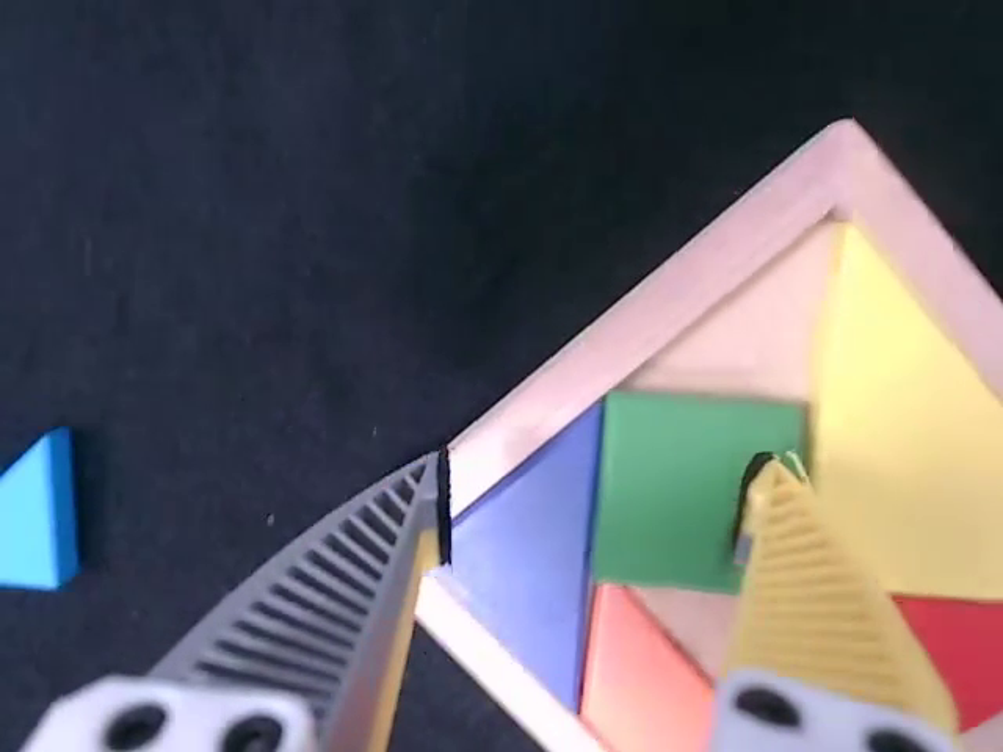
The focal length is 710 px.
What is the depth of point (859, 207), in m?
0.120
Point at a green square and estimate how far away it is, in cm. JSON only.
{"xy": [674, 488], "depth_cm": 13.3}
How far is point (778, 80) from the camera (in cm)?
11.9
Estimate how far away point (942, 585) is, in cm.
13.3
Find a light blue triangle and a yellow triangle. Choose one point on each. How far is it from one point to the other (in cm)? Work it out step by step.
Light blue triangle: at (39, 508), depth ≈ 14.7 cm
Yellow triangle: at (909, 408), depth ≈ 12.7 cm
Gap across the image ≈ 16.8 cm
Depth gap = 14.7 - 12.7 = 2.0 cm
Distance = √(gap across the image² + depth gap²) = √(16.8² + 2.0²) = 16.9 cm
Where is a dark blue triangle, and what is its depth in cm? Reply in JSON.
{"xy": [525, 541], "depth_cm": 13.9}
